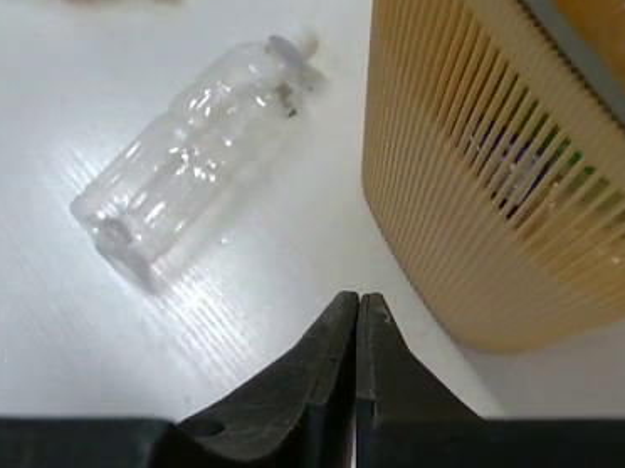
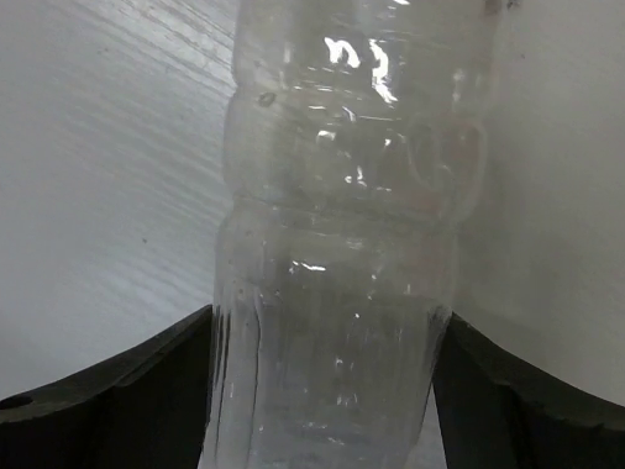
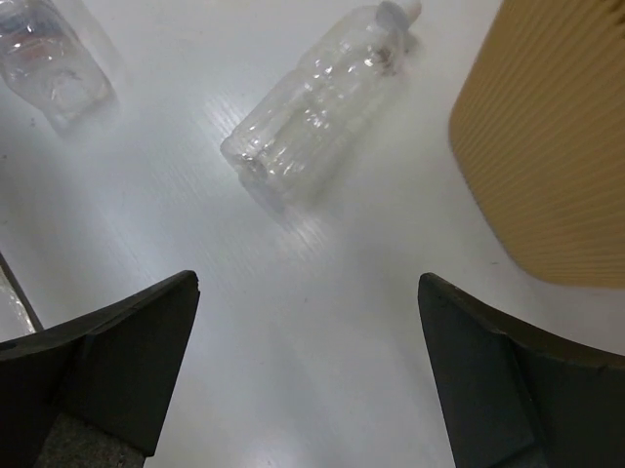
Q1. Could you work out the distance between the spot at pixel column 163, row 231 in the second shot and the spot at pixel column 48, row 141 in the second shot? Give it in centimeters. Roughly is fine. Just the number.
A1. 5

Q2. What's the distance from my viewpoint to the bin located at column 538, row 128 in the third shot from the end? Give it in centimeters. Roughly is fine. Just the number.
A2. 21

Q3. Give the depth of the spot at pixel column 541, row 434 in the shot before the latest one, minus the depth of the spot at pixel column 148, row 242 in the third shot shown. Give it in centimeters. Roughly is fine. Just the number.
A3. -27

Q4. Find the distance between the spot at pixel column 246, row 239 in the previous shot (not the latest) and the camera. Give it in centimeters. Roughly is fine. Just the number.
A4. 15

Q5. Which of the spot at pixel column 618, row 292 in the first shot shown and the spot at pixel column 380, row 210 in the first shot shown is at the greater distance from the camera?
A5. spot at pixel column 380, row 210 in the first shot shown

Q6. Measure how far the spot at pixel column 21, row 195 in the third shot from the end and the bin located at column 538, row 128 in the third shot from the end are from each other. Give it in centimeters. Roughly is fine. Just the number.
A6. 39

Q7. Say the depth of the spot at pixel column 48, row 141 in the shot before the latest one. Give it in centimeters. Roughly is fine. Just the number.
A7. 16

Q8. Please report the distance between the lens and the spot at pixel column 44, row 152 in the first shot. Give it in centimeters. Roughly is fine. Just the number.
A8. 49

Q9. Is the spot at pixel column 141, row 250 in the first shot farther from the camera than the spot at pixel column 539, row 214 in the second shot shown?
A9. Yes

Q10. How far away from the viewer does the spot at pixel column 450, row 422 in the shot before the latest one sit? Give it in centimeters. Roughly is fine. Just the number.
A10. 11

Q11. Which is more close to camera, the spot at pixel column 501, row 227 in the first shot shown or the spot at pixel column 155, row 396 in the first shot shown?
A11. spot at pixel column 501, row 227 in the first shot shown

